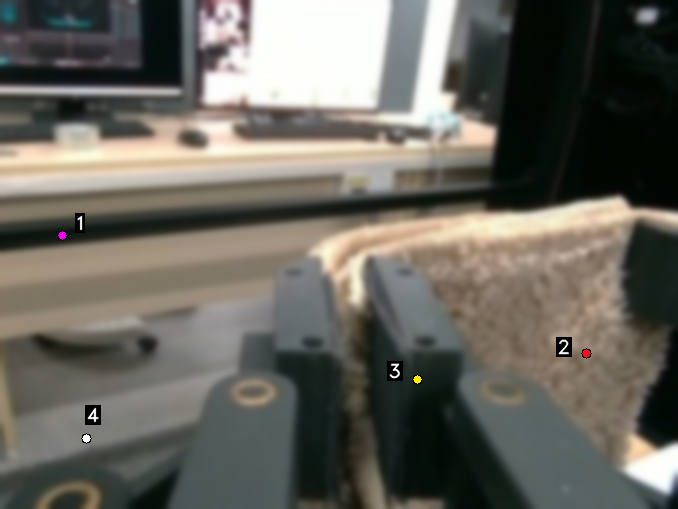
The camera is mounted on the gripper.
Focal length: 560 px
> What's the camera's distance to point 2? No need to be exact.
153 mm.
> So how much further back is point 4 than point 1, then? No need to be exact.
497 mm.
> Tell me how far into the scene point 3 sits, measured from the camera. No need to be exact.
76 mm.
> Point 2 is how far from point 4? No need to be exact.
1523 mm.
